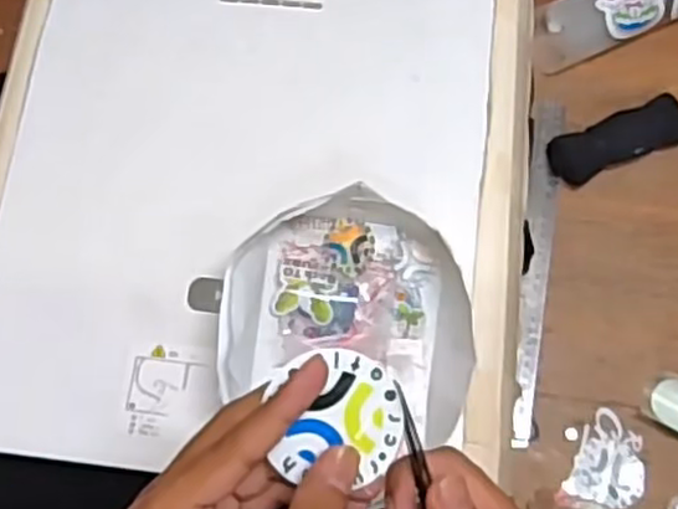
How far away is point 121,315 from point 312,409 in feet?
0.921

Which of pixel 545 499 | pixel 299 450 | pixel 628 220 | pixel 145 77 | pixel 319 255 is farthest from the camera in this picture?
pixel 628 220

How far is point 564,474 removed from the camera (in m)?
0.711

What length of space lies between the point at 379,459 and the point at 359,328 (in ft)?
0.717

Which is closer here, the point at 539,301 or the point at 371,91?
the point at 371,91

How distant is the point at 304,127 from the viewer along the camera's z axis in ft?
2.029

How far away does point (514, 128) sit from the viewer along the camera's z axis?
62.1 cm

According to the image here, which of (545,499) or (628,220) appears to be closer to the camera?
(545,499)

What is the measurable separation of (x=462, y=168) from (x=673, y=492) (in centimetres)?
33.0

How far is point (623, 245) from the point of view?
0.766 metres

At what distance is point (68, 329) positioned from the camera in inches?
22.79

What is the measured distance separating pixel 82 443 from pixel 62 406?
0.029 m

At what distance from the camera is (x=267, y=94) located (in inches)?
24.82

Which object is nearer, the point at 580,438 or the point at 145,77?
the point at 145,77

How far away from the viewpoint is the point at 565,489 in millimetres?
708

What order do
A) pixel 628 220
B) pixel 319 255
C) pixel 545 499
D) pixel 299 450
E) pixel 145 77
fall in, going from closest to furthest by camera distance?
pixel 299 450 → pixel 319 255 → pixel 145 77 → pixel 545 499 → pixel 628 220

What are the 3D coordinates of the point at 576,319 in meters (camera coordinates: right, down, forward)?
(0.207, 0.056, 0.742)

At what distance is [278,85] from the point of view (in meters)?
0.630

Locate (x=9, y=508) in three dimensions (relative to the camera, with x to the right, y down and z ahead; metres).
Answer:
(-0.243, 0.186, 0.618)

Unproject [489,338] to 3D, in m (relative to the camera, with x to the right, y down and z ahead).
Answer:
(0.102, 0.056, 0.577)

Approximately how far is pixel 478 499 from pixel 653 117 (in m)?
0.525

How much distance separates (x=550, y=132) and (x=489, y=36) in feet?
0.616

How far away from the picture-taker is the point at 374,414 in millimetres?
343
